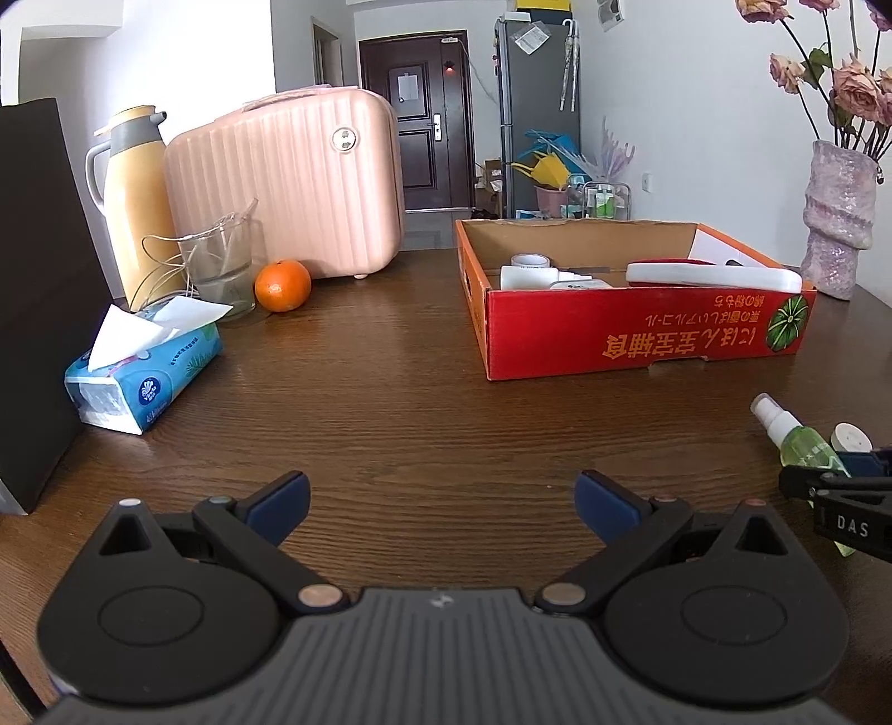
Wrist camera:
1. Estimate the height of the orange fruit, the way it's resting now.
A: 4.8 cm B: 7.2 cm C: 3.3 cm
A
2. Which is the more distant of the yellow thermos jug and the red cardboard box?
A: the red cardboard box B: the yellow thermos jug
B
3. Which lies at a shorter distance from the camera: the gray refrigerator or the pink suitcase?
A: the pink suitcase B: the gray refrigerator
A
